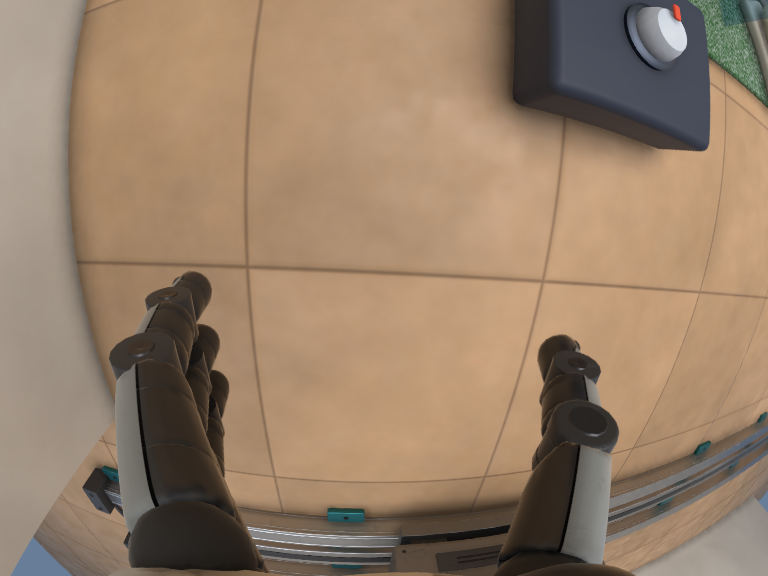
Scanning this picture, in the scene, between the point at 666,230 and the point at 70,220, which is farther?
the point at 666,230

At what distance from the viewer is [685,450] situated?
1.758ft

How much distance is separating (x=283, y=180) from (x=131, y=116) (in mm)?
196

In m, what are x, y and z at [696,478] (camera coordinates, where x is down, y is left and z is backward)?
(0.523, -0.857, -0.565)

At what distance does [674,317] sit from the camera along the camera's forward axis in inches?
15.57

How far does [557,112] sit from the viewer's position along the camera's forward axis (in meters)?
0.277

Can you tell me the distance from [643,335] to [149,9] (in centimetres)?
75.3

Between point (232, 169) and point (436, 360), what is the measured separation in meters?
0.298

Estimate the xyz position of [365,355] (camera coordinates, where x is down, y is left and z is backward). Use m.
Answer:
(0.074, 0.020, -0.376)

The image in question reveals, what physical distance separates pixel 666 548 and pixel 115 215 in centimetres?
206.9

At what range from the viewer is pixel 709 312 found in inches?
15.79

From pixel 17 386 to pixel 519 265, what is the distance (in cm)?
56.6

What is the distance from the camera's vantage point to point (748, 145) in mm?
305

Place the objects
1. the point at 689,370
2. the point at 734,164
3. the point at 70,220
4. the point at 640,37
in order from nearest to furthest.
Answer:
the point at 640,37 → the point at 70,220 → the point at 734,164 → the point at 689,370

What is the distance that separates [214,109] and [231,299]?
0.198 m

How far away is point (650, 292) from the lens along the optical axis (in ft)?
1.235

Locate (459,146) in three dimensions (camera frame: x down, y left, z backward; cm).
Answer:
(-13.5, -7.2, -30.7)

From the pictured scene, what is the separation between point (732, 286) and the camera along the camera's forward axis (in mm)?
389

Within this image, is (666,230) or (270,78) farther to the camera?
(666,230)

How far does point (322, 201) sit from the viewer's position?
1.043 feet

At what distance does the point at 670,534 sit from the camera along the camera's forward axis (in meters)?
0.771

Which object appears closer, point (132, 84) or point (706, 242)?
point (132, 84)

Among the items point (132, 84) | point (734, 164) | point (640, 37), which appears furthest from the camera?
point (734, 164)
